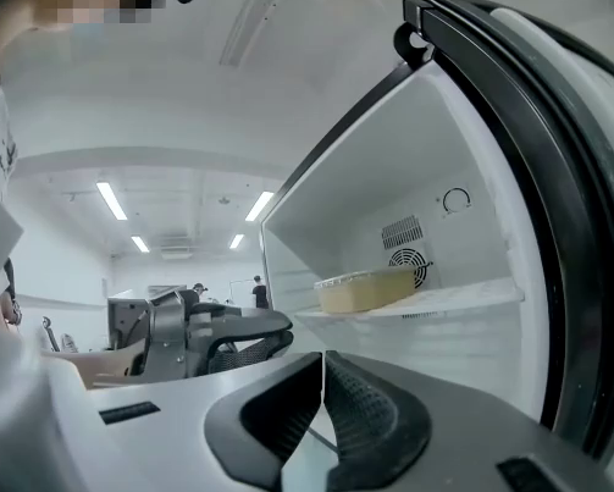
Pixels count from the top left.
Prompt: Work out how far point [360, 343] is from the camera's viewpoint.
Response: 0.406 meters

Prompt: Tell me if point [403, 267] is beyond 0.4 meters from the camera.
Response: No

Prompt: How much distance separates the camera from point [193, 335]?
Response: 0.137 meters

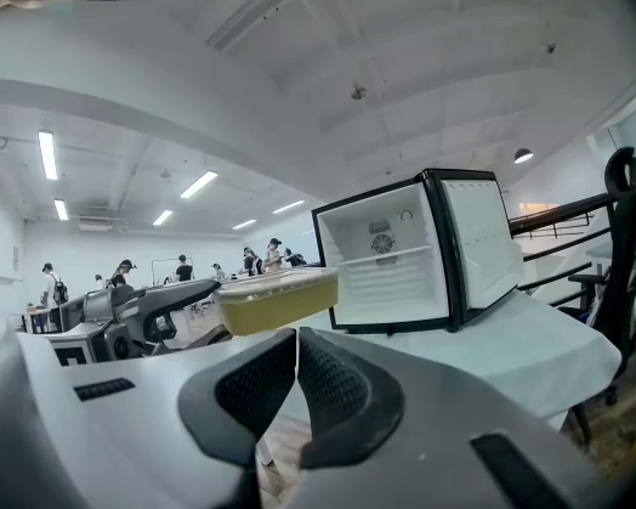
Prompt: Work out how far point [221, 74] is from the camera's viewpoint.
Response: 1.180 meters

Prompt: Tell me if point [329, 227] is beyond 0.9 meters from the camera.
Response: No

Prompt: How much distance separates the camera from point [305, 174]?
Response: 2.384 meters

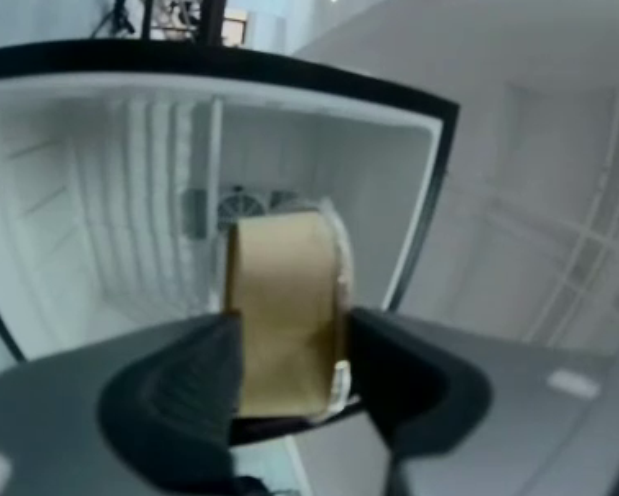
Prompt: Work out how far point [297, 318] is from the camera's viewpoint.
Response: 0.105 meters

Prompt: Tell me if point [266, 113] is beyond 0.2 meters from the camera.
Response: Yes

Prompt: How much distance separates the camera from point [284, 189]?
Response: 0.385 meters

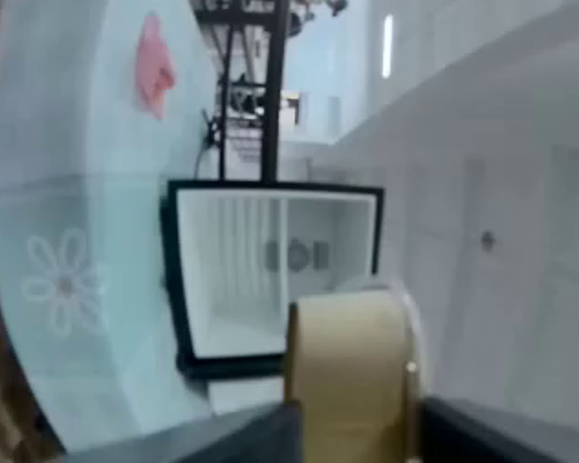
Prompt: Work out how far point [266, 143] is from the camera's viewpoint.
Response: 1.140 meters

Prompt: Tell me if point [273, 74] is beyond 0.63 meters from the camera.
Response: Yes

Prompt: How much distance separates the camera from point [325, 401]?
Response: 0.088 meters

